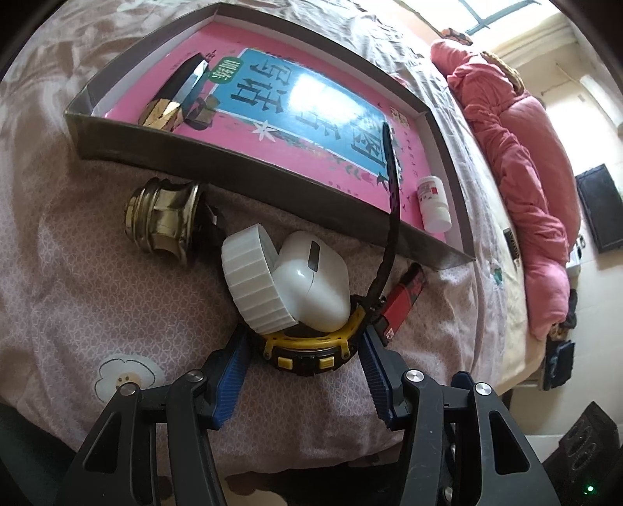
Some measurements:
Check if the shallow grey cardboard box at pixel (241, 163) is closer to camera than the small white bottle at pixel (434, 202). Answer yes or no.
Yes

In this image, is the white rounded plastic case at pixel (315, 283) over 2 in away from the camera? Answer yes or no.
Yes

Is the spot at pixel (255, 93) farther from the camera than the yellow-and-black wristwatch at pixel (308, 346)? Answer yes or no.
Yes

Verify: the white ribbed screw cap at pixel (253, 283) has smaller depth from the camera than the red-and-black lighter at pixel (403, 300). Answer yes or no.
Yes

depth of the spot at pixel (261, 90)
Approximately 0.146 m

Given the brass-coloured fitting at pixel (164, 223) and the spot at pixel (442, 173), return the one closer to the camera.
The brass-coloured fitting at pixel (164, 223)

